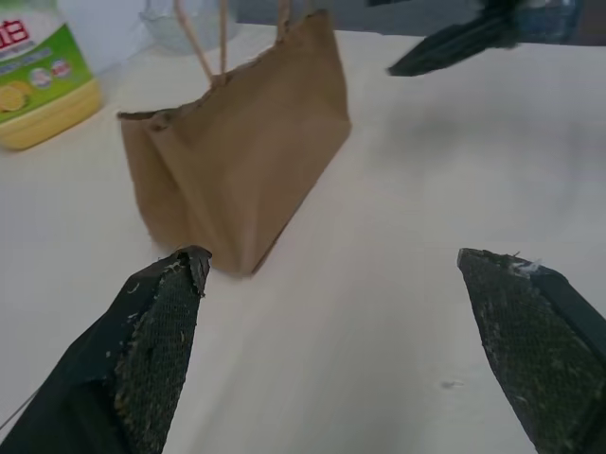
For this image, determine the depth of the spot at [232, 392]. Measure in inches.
8.4
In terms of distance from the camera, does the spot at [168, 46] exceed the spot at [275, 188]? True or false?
true
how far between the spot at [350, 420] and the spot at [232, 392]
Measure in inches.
2.7
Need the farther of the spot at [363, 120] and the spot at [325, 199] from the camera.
spot at [363, 120]
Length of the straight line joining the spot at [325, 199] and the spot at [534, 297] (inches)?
10.1
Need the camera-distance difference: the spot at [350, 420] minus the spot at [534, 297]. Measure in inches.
4.9
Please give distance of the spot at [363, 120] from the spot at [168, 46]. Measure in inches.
16.3
